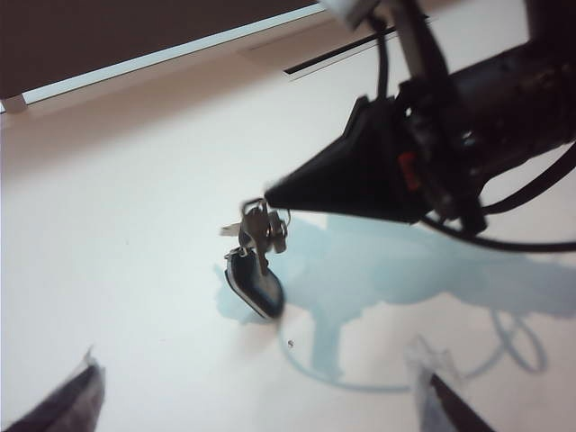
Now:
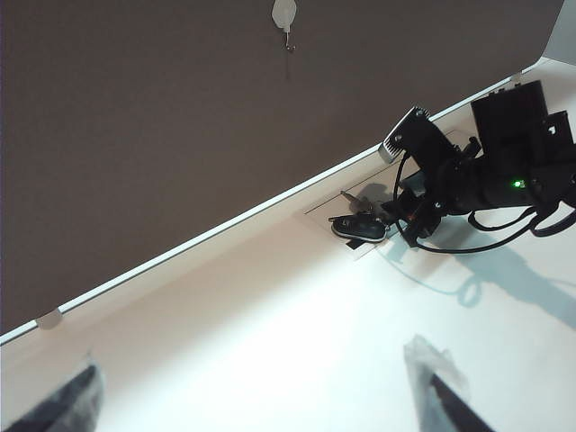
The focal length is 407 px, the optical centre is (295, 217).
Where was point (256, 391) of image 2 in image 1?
[198, 152]
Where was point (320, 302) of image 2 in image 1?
[256, 105]
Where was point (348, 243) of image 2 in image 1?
[286, 70]
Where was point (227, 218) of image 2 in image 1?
[175, 43]
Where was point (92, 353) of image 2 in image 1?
[55, 128]
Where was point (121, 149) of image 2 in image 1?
out of view
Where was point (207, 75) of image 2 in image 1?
out of view
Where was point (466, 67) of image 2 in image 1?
out of view
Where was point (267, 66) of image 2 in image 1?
out of view
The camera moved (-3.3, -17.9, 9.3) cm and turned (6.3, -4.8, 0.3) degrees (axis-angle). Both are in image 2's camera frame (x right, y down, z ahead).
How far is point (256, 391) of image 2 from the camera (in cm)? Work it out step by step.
Same point in image 1: (198, 152)
Lens distortion: small
Corrected for the turn = (198, 152) rotated by (-6.3, 4.8, -0.3) degrees = (234, 198)
Shift in y = 198 − 391 = -193 px
Pixels from centre = 198 − 217 = -19 px
Depth = (focal length × move down − pixels from centre × move ahead) / shift = (407 × (-17.9) − (-19) × 9.3) / (-193) = (-7285.3 − (-176.7)) / (-193) = -7108.6 / (-193) = 36.8 cm
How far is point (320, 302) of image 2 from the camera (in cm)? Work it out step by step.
Same point in image 1: (256, 105)
Lens distortion: small
Corrected for the turn = (256, 105) rotated by (-6.3, 4.8, -0.3) degrees = (290, 152)
Shift in y = 152 − 302 = -150 px
Pixels from centre = 152 − 217 = -65 px
Depth = (focal length × move down − pixels from centre × move ahead) / shift = (407 × (-17.9) − (-65) × 9.3) / (-150) = (-7285.3 − (-604.5)) / (-150) = -6680.8 / (-150) = 44.5 cm
